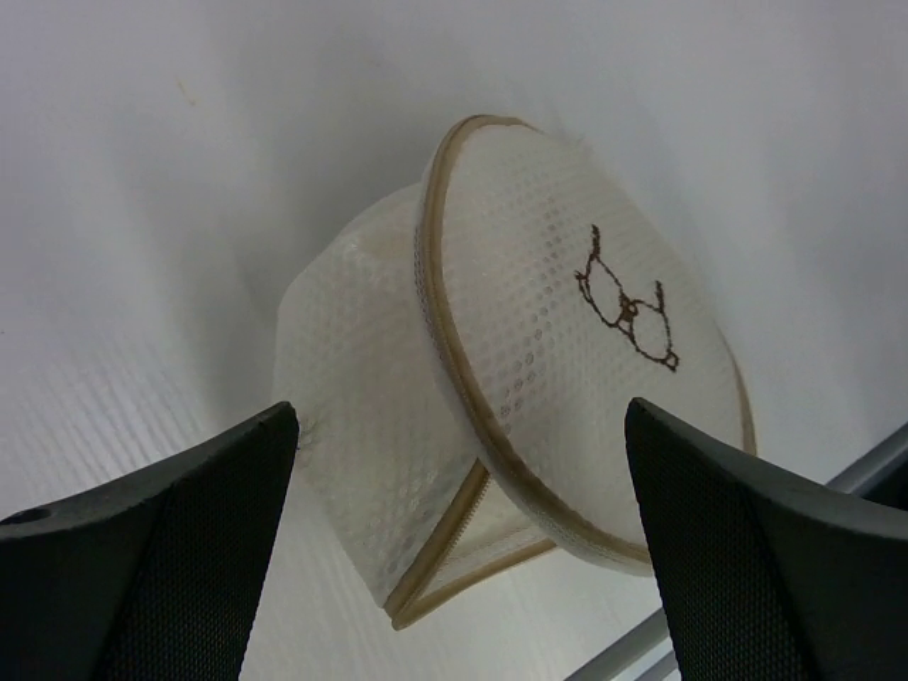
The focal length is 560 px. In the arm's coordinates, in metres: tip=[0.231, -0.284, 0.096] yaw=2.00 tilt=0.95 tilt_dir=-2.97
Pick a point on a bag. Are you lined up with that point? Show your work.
Bag: at (568, 327)
Spot straight below the gripper: (455, 412)
Gap right in the picture ≈ 0.037 m
Gap up in the picture ≈ 0.024 m
Picture right, in the arm's axes = (cos(yaw), sin(yaw)) = (cos(2.00), sin(2.00)) = (-0.416, 0.909)
Picture up, in the arm's axes = (-sin(yaw), cos(yaw)) = (-0.909, -0.416)
Move = gap right × picture right + gap up × picture up = 0.037 × (-0.416, 0.909) + 0.024 × (-0.909, -0.416) = (-0.037, 0.024) m
Target = tip + move = (0.231, -0.284) + (-0.037, 0.024) = (0.194, -0.260) m
Distance to move = √((-0.037)² + 0.024²) = 0.044 m
Lined up (within 0.02 m)? 0.044 ≥ 0.02, so no
